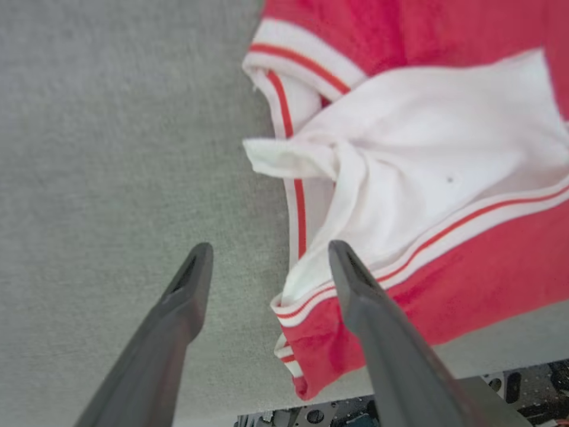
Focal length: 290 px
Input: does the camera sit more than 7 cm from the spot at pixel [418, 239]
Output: Yep.
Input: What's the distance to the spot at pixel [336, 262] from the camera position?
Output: Roughly 10 cm.
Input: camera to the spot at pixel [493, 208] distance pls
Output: Roughly 14 cm.
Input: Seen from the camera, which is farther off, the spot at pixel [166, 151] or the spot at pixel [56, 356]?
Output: The spot at pixel [56, 356].
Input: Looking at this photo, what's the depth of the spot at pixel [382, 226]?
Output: Roughly 14 cm.
